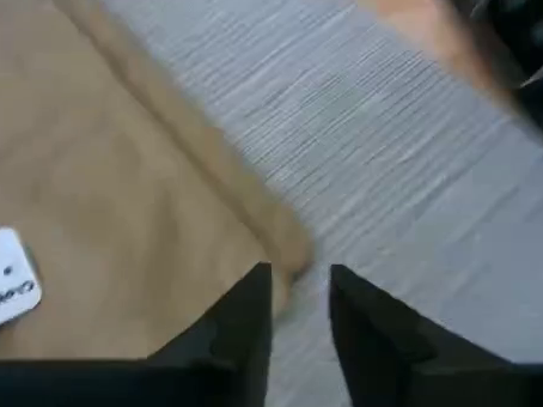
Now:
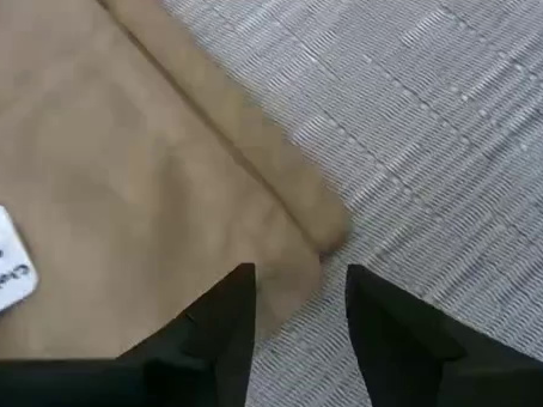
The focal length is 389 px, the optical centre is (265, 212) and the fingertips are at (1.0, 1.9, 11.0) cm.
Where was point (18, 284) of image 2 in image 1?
[24, 298]
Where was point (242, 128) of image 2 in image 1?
[229, 174]
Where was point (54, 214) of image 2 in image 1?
[60, 239]
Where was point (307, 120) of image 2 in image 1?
[279, 171]
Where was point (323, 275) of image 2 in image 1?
[291, 296]
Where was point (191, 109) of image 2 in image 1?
[187, 157]
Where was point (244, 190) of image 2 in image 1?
[228, 225]
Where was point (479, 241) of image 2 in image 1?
[416, 269]
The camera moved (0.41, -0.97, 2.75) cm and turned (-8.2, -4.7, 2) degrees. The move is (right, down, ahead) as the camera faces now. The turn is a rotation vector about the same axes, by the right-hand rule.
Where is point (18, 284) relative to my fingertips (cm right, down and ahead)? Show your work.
Same point in image 1: (24, 298)
Lens distortion: small
Corrected for the turn = (24, 298) rotated by (8.2, 4.7, -2) degrees = (73, 246)
Parallax in x = 73 - 18 = 55 px
Pixels from centre = 73 - 265 = -192 px
Depth = (focal length * move right - pixels from centre * move ahead) / parallax = (389 * 0.41 - (-192) * 2.75) / 55 = (159.49 - (-528)) / 55 = 687.49 / 55 = 12.5 cm
Right of the camera = (x - centre x) * depth / focal length = (18 - 265) * 12.5 / 389 = -7.9 cm
Down from the camera = (y - centre y) * depth / focal length = (284 - 212) * 12.5 / 389 = 2.3 cm
From the fingertips = (right, down, depth) - fingertips = (-7.9, 2.3, 12.5) - (1.0, 1.9, 11.0) = (-8.9, 0.4, 1.5) cm
Is that point where the fingertips would close? no
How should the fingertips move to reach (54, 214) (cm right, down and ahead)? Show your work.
Same point in image 1: (60, 239)
Lens distortion: small
Corrected for the turn = (60, 239) rotated by (8.2, 4.7, -2) degrees = (99, 190)
Parallax in x = 99 - 54 = 45 px
Pixels from centre = 99 - 265 = -166 px
Depth = (focal length * move right - pixels from centre * move ahead) / parallax = (389 * 0.41 - (-166) * 2.75) / 45 = (159.49 - (-456.5)) / 45 = 615.99 / 45 = 13.7 cm
Right of the camera = (x - centre x) * depth / focal length = (54 - 265) * 13.7 / 389 = -7.4 cm
Down from the camera = (y - centre y) * depth / focal length = (214 - 212) * 13.7 / 389 = 0.1 cm
From the fingertips = (right, down, depth) - fingertips = (-7.4, 0.1, 13.7) - (1.0, 1.9, 11.0) = (-8.4, -1.8, 2.7) cm
Is that point where the fingertips would close? no
